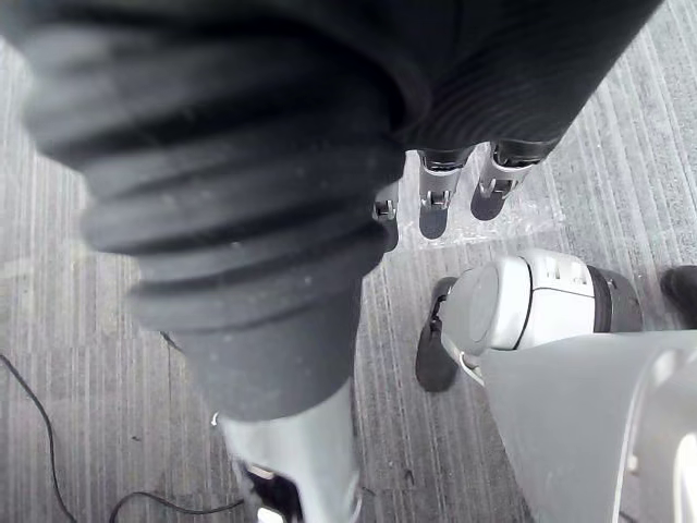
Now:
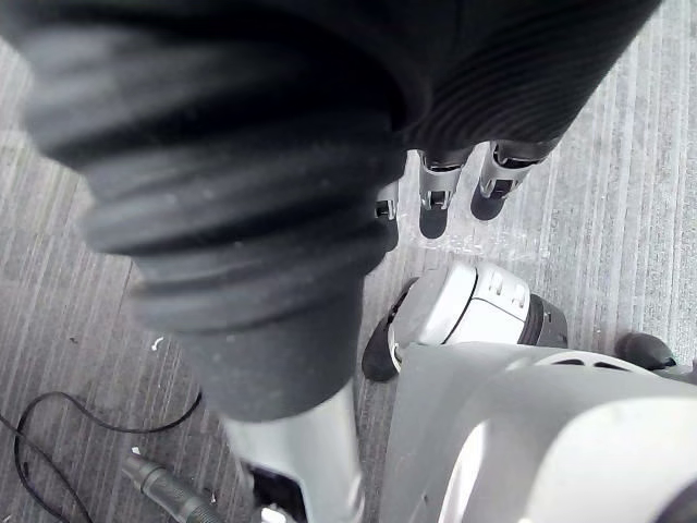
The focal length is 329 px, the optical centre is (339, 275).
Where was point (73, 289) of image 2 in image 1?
[121, 389]
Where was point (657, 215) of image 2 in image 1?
[657, 146]
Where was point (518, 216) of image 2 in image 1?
[522, 189]
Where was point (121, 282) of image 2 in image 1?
[164, 370]
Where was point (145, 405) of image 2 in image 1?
[222, 481]
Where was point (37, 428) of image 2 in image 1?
out of view
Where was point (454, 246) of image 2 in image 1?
[469, 237]
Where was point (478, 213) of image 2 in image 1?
on the gripper
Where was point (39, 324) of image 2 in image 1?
[99, 432]
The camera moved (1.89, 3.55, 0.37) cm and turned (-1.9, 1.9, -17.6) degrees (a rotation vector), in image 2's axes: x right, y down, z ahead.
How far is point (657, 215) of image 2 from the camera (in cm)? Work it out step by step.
Match in image 1: (657, 146)
Lens distortion: small
Without the rotation = (657, 146) rotated by (1.9, -1.9, 17.6) degrees = (664, 237)
Shift in y = 237 - 215 = 22 px
Pixels from centre = 237 - 275 = -38 px
Depth = (focal length · move down - pixels from centre · move ahead) / shift = (329 · 3.55 - (-38) · 0.37) / 22 = (1167.95 - (-14.06)) / 22 = 1182.01 / 22 = 53.7 cm
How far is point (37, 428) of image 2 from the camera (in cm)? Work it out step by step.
Match in image 1: out of view, so can't triangulate
Estimated depth ≈ 61.8 cm
